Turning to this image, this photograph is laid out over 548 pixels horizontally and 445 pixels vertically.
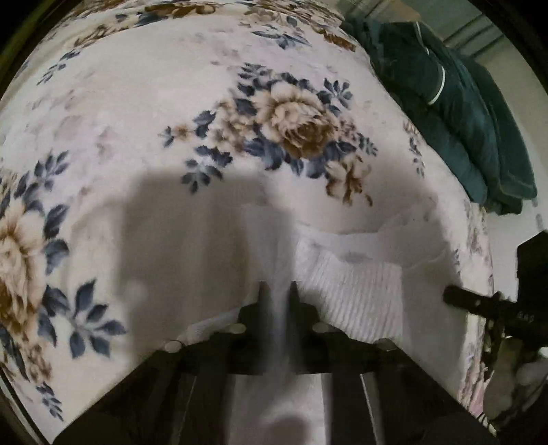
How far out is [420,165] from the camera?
0.29 m

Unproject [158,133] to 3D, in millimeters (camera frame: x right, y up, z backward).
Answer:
(-91, 77, -130)

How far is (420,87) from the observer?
0.27 metres

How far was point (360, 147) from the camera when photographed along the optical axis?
0.23 metres

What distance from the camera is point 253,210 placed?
6.18 inches

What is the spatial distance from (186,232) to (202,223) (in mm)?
13

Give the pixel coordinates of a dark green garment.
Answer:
(451, 113)

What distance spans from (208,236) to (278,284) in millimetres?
60

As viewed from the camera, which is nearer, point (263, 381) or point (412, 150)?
point (263, 381)

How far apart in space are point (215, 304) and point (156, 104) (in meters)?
0.17

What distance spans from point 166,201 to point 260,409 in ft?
0.54

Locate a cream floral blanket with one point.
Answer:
[171,144]

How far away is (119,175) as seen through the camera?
4.41 inches

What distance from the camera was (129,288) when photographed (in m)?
0.10

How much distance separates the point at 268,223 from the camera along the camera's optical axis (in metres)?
0.16

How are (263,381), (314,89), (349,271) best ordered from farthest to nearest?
(314,89), (349,271), (263,381)

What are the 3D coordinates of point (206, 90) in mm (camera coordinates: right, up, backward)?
(-66, 134, -157)

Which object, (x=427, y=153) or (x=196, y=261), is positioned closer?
(x=196, y=261)

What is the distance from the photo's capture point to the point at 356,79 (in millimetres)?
272
